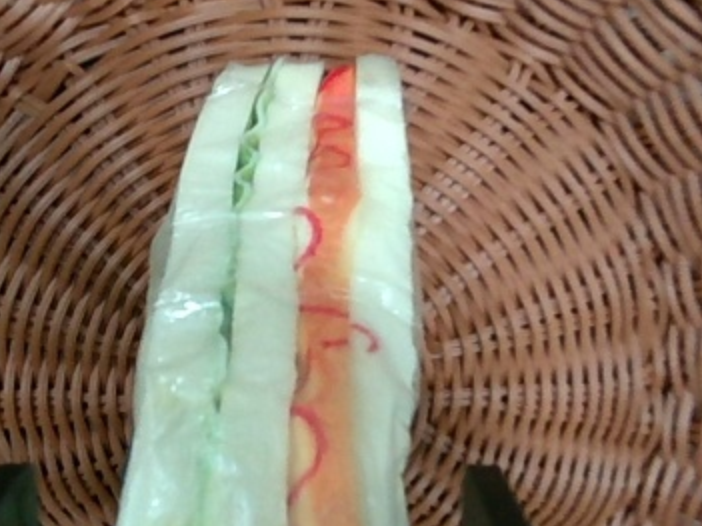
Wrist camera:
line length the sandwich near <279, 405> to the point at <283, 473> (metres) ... 0.012
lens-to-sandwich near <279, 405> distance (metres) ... 0.132
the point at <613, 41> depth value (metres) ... 0.190
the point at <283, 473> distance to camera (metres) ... 0.124
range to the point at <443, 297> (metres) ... 0.218
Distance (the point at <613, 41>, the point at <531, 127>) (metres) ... 0.032
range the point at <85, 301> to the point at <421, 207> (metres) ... 0.098
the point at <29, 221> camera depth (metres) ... 0.211
